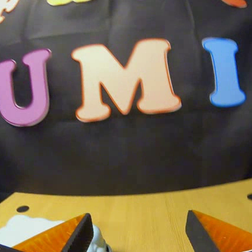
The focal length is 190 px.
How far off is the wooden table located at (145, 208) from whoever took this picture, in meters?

0.550 m or so.

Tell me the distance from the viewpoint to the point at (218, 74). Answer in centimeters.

It's 57.9 cm away.

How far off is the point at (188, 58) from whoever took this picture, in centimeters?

It's 57.4 cm away.

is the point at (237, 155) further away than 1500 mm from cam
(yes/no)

no

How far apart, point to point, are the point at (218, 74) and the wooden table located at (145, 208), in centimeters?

~57.8 cm

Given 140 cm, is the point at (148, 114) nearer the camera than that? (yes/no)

yes

